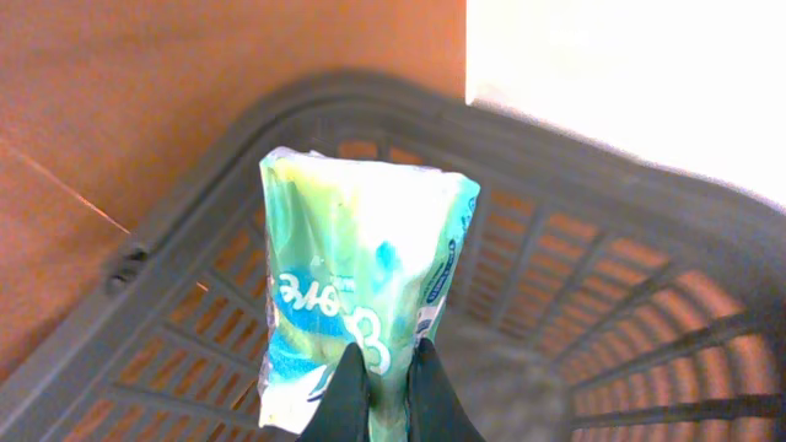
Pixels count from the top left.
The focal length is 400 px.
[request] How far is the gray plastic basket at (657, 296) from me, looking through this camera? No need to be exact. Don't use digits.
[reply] twenty-three centimetres
